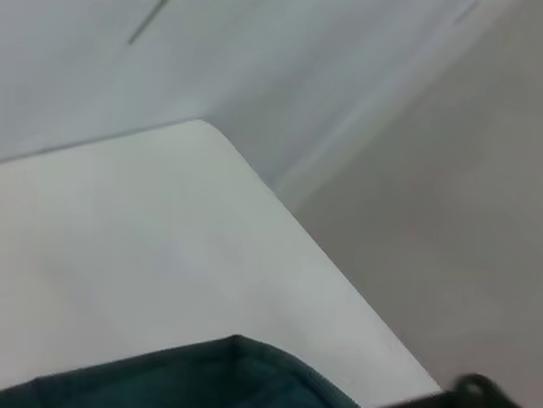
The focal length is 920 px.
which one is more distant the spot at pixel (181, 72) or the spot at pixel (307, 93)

The spot at pixel (307, 93).

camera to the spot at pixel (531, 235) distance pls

1.75 meters.

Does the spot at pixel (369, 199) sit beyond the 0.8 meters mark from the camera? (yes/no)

Yes.

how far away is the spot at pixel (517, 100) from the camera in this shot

1.70 meters.

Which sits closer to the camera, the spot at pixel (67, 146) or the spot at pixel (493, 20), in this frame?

The spot at pixel (67, 146).

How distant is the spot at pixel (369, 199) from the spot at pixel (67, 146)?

1.27 meters.

